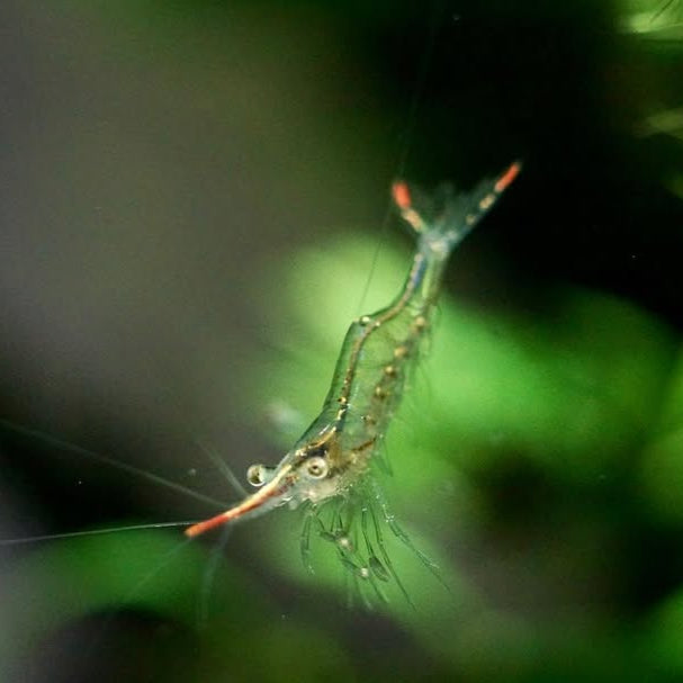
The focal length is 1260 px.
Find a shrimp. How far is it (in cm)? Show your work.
Position in the image: (367, 398)
Endpoints: (303, 554), (515, 162)
Apparent size = √((515 − 303)² + (554 − 162)²) = 446 px
Real size ≈ 2.8 cm
Distance = focal length × real size ÷ apparent size = 1260 × 2.8 ÷ 446 = 7.9 cm
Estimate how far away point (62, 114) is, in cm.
8.7
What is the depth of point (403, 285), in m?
0.08
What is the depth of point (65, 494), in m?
0.08
